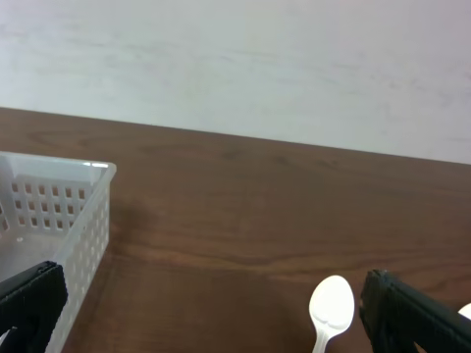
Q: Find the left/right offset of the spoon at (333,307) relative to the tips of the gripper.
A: Right by 10.8 cm.
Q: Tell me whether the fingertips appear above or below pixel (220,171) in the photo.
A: Below.
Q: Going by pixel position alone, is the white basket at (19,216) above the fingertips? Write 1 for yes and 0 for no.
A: 1.
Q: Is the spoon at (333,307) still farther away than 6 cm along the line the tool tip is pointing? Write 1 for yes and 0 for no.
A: 1
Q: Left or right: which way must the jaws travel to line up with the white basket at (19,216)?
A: Left.
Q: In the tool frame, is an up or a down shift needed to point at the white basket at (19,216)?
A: Down.
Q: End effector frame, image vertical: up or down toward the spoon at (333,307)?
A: Down.
